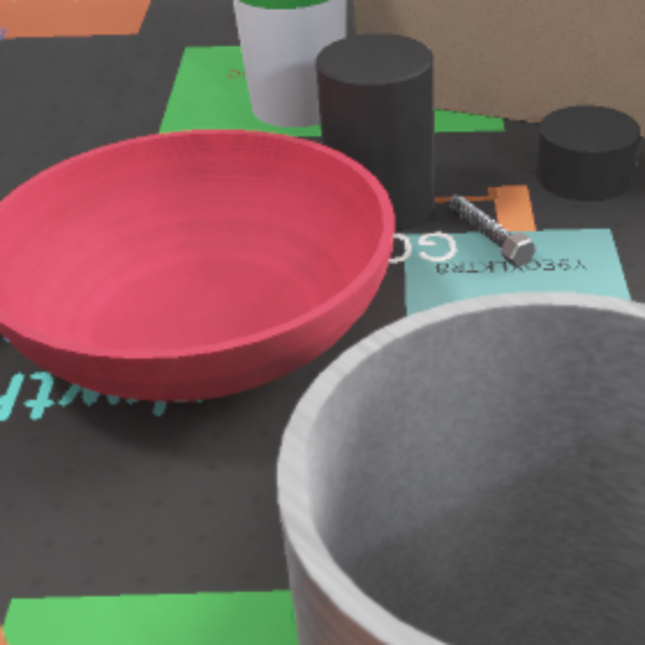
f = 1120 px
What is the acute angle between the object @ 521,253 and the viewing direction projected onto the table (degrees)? 26
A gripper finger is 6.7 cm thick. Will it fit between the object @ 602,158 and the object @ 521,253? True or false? false
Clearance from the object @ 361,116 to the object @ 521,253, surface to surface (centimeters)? 0.6
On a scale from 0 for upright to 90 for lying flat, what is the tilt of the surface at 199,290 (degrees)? 90
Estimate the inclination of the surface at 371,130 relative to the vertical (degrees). 0
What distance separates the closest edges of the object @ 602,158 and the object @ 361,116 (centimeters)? 3.9
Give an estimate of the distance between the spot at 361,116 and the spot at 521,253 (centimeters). 6.6
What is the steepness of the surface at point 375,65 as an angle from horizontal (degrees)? 0
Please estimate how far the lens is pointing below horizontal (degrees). 37
